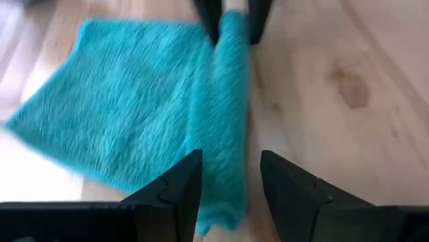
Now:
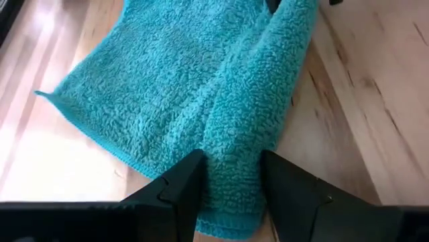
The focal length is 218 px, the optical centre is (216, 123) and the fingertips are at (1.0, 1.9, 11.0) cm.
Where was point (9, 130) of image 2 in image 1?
out of view
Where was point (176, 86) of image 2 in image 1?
[137, 106]
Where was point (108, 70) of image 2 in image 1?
[69, 96]
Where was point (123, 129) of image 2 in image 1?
[89, 149]
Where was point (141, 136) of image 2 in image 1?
[109, 154]
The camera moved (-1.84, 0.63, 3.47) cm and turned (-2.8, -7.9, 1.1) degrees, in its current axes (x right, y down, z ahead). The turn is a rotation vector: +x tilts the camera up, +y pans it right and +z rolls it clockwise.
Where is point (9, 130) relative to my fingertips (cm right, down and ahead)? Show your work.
Match in image 1: out of view, so can't triangulate
Depth by eye ~ 20.9 cm
Right of the camera ~ -20.1 cm
Down from the camera ~ 0.7 cm
Offset = (right, down, depth) - fingertips = (-20.1, 0.7, 20.9) - (1.0, 1.9, 11.0) = (-21.1, -1.2, 9.9) cm
Between the fingers? no
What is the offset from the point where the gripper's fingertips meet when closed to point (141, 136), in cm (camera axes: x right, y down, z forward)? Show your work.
Match in image 1: (109, 154)
Lens distortion: small
With the camera's turn undone = (109, 154) rotated by (2.8, 7.9, -1.1) degrees = (145, 143)
Parallax in y = 143 - 136 = 7 px, too small to triangulate
Depth by eye ~ 13.5 cm
Right of the camera = (x - centre x) * depth / focal length = (141 - 216) * 13.5 / 218 = -4.6 cm
Down from the camera = (y - centre y) * depth / focal length = (136 - 123) * 13.5 / 218 = 0.8 cm
Offset = (right, down, depth) - fingertips = (-4.6, 0.8, 13.5) - (1.0, 1.9, 11.0) = (-5.6, -1.1, 2.5) cm
Between the fingers? no
